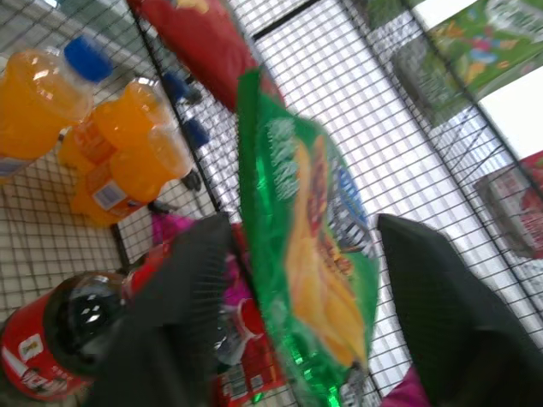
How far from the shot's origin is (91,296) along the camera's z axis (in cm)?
19.0

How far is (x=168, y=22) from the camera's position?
0.526 ft

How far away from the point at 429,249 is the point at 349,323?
5.8 centimetres

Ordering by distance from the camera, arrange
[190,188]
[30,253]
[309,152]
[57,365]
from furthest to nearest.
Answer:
[190,188]
[30,253]
[57,365]
[309,152]

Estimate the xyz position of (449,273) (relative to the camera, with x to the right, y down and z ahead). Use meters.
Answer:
(0.038, 0.015, 0.071)

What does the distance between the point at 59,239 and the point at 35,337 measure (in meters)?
0.161

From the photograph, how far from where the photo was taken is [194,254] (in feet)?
0.256

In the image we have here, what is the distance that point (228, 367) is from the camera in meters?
0.276

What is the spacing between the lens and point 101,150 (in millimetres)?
348

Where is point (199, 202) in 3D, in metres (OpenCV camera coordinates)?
(-0.122, -0.002, 0.572)

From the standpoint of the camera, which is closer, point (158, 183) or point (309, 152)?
point (309, 152)

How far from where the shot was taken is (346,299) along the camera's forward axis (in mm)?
130

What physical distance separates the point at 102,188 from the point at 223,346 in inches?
7.65

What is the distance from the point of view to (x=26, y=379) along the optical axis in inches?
7.34

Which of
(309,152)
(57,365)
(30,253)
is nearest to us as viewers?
(309,152)

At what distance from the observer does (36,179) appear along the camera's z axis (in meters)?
0.327

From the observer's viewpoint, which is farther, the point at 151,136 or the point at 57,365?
the point at 151,136

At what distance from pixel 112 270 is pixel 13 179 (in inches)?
5.10

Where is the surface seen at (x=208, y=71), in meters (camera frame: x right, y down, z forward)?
(-0.036, -0.075, 0.190)

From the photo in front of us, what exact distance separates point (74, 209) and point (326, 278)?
0.318 m

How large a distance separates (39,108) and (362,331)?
0.827ft

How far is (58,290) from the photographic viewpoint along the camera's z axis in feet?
0.635

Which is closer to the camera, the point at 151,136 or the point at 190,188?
the point at 151,136
